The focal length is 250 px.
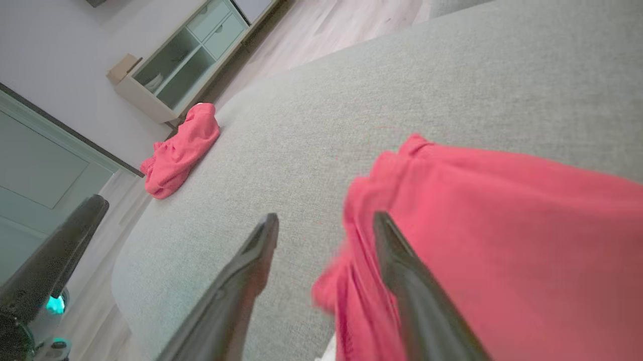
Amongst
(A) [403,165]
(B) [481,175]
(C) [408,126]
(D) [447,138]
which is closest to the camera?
(B) [481,175]

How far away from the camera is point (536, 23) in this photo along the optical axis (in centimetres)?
17.8

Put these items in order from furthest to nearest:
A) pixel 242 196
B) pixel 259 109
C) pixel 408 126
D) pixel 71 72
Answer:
pixel 71 72 → pixel 259 109 → pixel 242 196 → pixel 408 126

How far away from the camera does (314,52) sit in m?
1.414

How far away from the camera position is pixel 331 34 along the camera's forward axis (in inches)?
56.10

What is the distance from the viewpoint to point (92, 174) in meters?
2.283

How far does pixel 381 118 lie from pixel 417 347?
0.182 metres

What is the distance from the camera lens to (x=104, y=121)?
1703mm

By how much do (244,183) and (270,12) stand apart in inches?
118.91

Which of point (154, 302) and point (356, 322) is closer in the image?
point (356, 322)

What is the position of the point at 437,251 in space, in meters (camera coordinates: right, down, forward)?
(0.049, 0.022, 0.104)

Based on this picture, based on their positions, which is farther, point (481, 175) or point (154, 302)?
point (154, 302)

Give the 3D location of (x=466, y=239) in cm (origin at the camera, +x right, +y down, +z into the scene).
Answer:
(5.9, 1.6, 10.0)

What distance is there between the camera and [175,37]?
1.747 m

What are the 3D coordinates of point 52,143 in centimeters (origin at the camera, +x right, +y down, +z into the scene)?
(-228.6, -48.8, 198.8)

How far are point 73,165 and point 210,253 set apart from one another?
285.6 centimetres

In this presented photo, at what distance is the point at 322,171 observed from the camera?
0.702 ft

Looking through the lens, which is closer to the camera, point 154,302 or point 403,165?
point 403,165

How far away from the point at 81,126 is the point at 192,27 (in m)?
1.027

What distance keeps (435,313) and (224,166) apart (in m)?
0.324

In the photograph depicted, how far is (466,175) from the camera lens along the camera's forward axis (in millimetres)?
110

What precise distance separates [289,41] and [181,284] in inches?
77.82

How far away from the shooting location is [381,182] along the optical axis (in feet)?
0.427
